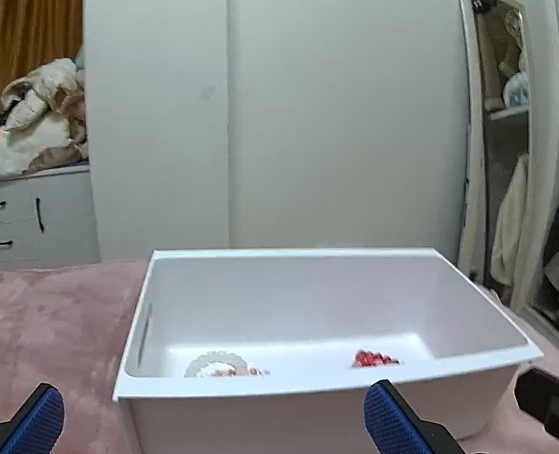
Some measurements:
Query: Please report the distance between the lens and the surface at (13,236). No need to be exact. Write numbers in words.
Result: one hundred twenty-two centimetres
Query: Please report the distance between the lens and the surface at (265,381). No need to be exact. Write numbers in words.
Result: eighteen centimetres
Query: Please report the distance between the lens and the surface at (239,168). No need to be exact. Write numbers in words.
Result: one hundred twelve centimetres
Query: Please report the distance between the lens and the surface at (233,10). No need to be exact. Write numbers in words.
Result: ninety-seven centimetres
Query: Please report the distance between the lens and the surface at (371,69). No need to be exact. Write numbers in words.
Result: one hundred ten centimetres
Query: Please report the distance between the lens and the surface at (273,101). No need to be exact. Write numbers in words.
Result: one hundred eight centimetres
